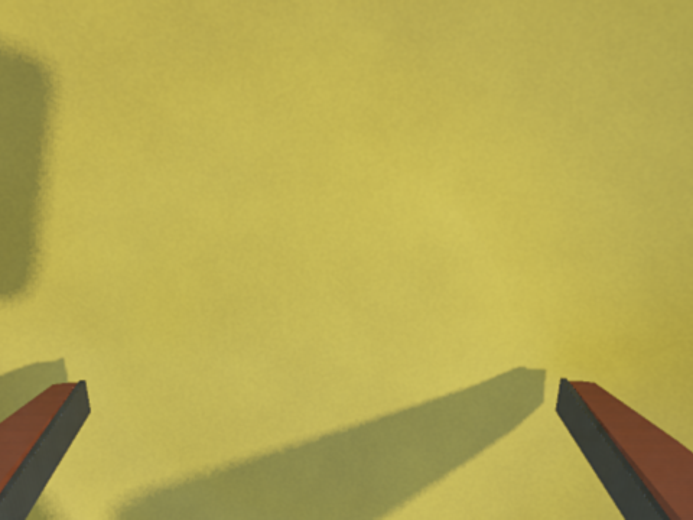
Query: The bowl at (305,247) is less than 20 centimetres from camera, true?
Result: Yes
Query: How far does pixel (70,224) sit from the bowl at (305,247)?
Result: 4.6 centimetres
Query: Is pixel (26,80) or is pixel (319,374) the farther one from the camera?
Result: Pixel (319,374)
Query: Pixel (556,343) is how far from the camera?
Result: 11.3 centimetres
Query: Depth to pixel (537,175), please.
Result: 10.3 centimetres
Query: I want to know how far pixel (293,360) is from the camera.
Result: 11.7 centimetres
